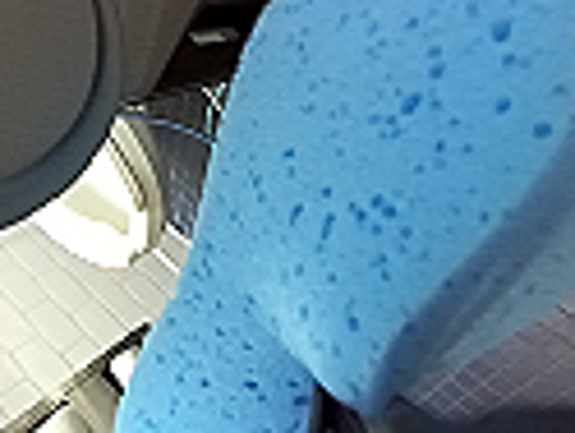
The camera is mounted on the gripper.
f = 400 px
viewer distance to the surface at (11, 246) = 1.121m
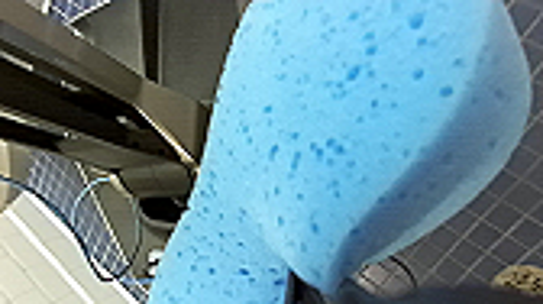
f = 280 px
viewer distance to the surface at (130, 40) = 0.493m
